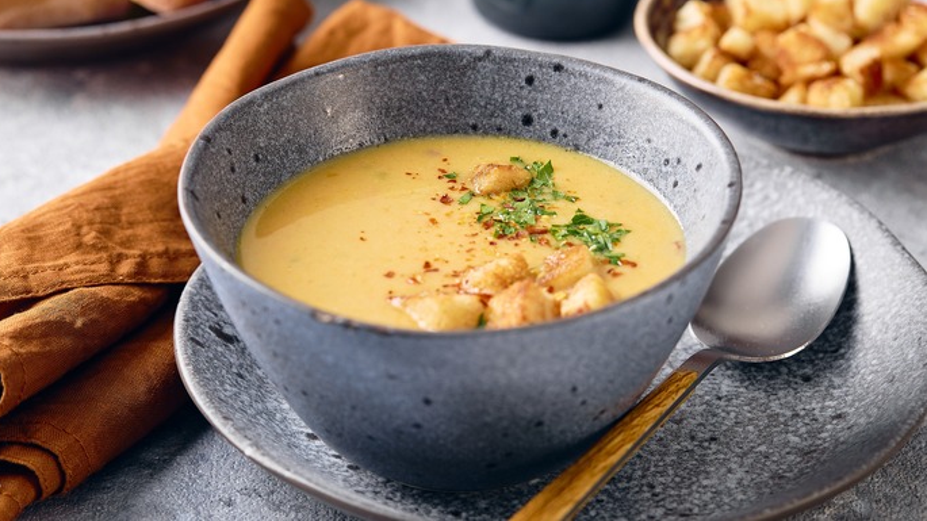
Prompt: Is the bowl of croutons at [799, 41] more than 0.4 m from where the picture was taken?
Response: Yes

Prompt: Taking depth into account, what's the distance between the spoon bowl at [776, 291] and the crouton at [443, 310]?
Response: 0.140 m

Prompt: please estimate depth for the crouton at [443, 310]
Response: 0.453 m

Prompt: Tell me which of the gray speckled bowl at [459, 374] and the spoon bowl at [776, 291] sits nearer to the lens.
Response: The gray speckled bowl

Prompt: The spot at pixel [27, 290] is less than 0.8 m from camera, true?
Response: Yes

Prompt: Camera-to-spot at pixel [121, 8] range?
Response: 0.760 m

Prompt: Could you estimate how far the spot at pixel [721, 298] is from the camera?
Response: 0.545 m

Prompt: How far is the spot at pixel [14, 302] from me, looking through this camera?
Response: 0.538 m

